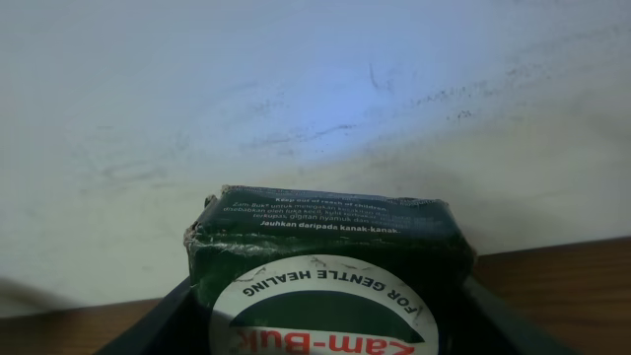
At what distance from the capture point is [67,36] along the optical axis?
0.172m

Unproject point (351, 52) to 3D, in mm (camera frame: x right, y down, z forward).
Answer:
(20, -64, 166)

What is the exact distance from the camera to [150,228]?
0.260 meters

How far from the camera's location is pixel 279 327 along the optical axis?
0.070 m

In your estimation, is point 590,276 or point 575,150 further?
point 590,276

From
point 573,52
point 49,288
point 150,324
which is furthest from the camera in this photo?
point 49,288

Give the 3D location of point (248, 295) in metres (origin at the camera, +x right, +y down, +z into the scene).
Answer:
(-0.013, 0.025, 0.068)

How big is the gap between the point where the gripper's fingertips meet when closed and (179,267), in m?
0.236

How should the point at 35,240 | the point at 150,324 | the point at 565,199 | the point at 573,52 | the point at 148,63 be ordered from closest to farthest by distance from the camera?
the point at 150,324 < the point at 573,52 < the point at 148,63 < the point at 565,199 < the point at 35,240

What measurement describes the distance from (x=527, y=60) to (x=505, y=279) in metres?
0.159

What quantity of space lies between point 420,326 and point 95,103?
214 millimetres

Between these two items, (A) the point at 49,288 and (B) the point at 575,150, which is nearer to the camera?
(B) the point at 575,150

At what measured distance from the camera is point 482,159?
19.5 centimetres

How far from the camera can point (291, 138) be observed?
0.200 metres

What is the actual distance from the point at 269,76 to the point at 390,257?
0.452ft

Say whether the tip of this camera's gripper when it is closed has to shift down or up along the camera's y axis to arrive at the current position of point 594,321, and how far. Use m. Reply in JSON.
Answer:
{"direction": "down", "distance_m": 0.055}

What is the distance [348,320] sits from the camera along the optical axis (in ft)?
0.226

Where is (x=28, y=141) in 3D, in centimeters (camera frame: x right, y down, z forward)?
(-19.5, -2.4, 21.7)

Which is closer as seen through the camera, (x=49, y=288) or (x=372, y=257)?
(x=372, y=257)

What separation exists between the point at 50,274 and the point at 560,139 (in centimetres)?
45.2

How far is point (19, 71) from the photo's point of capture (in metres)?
0.187

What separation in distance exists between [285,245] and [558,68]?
0.172 metres

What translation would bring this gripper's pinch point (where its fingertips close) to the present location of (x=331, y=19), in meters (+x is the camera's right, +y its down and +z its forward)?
(0.010, -0.111, 0.059)

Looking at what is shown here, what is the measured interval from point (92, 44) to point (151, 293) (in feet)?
0.821

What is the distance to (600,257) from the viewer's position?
22.3 centimetres

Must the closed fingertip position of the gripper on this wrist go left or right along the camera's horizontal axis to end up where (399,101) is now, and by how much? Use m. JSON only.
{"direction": "right", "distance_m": 0.049}

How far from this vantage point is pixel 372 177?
0.211 meters
